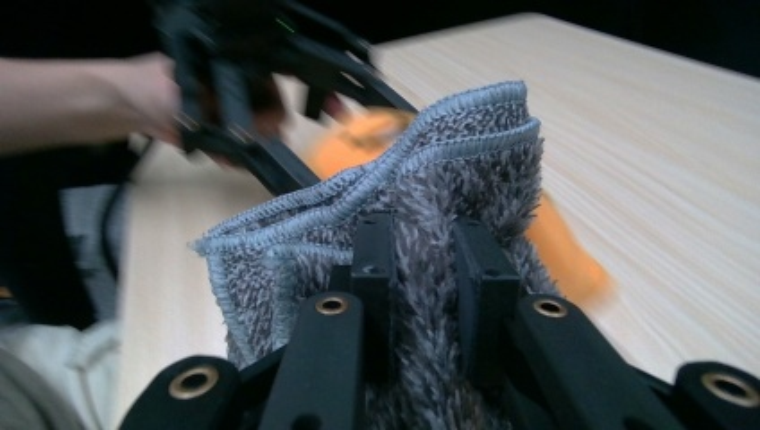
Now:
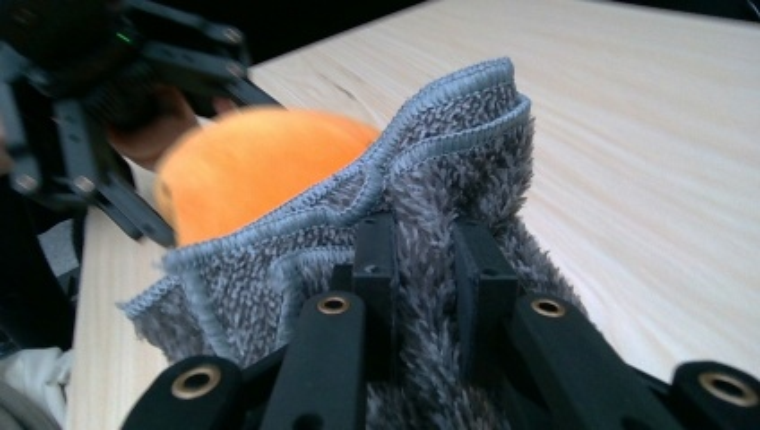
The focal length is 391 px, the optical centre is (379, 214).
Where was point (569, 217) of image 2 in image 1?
[641, 264]
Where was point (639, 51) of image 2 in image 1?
[698, 100]
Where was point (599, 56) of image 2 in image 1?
[657, 100]
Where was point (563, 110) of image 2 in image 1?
[625, 150]
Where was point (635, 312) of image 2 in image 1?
hidden
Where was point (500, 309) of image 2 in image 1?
on the gripper
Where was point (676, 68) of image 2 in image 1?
[739, 123]
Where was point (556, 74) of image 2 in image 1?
[615, 112]
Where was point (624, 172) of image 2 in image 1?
[695, 224]
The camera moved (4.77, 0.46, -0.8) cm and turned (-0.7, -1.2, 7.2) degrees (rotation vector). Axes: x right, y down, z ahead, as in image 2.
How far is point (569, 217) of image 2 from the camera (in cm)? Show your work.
Same point in image 1: (641, 264)
Lens distortion: small
With the camera's turn undone = (641, 264) rotated by (0.7, 1.2, -7.2) degrees = (657, 226)
Disparity in x = 657 - 569 = 88 px
Pixels from centre = 657 - 379 = 278 px
Depth = (focal length * move right - pixels from centre * move ahead) / disparity = (391 * 4.77 - 278 * (-0.8)) / 88 = (1865.07 - (-222.4)) / 88 = 2087.47 / 88 = 23.7 cm
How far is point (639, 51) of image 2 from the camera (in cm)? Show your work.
Same point in image 1: (698, 100)
Lens distortion: small
With the camera's turn undone = (698, 100) rotated by (0.7, 1.2, -7.2) degrees = (696, 52)
Disparity in x = 696 - 639 = 57 px
Pixels from centre = 696 - 379 = 317 px
Depth = (focal length * move right - pixels from centre * move ahead) / disparity = (391 * 4.77 - 317 * (-0.8)) / 57 = (1865.07 - (-253.6)) / 57 = 2118.67 / 57 = 37.2 cm
